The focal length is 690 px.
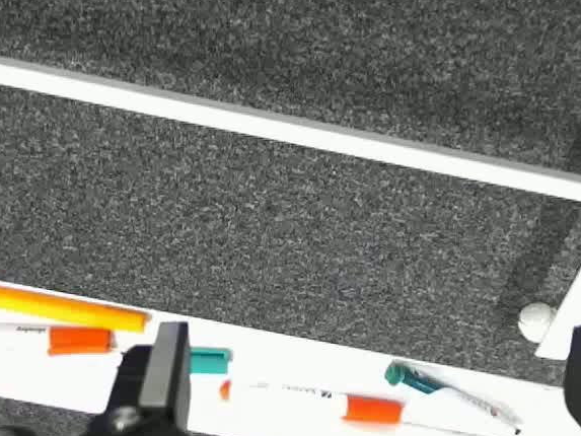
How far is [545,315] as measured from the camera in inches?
55.85

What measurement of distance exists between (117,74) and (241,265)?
44.3 cm

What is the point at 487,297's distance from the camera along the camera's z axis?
4.752ft

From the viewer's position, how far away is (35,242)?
4.475ft

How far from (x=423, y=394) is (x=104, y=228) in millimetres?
960

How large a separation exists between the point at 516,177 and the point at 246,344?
788mm

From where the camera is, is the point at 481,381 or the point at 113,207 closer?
the point at 481,381

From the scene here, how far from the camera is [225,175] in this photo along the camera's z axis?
51.28 inches

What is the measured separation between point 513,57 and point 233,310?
2.351ft

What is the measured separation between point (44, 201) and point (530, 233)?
3.101ft

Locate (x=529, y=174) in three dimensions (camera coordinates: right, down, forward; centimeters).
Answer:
(38.6, -6.8, 116.7)

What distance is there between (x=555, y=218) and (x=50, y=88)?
948 millimetres

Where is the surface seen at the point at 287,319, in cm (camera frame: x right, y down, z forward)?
(-0.8, 21.7, 146.4)

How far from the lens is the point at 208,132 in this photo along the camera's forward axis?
4.141ft

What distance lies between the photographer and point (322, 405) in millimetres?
522

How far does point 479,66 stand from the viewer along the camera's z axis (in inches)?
48.03

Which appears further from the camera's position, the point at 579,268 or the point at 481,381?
the point at 579,268

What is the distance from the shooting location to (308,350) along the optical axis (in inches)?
19.94

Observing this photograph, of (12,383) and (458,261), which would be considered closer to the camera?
(12,383)

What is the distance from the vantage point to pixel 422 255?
1.397 meters

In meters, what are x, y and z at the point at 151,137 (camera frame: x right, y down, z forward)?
(-0.255, -0.147, 1.264)
